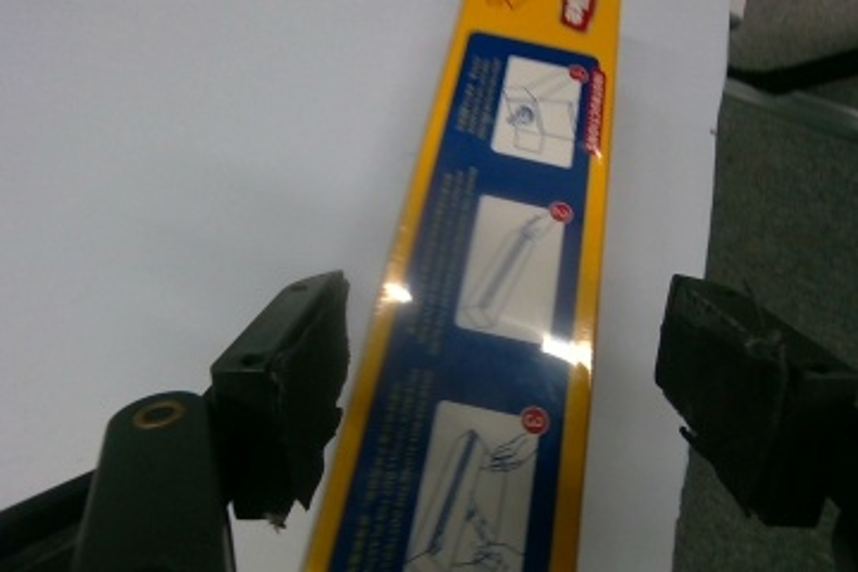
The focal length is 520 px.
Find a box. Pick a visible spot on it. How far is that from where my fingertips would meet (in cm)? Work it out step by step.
Where the fingertips would meet: pixel (493, 315), depth ≈ 11.2 cm
Box: pixel (454, 489), depth ≈ 11.3 cm
Ahead = object depth - fingertip depth = 11.3 - 11.2 = 0.1 cm
Right of the fingertips ≈ -0.8 cm
Down from the fingertips ≈ 3.8 cm
Straight-line distance = √(ahead² + right² + down²) = √(0.1² + (-0.8)² + 3.8²) = 3.9 cm
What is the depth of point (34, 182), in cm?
18.2
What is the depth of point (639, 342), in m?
0.184
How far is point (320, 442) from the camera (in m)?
0.082
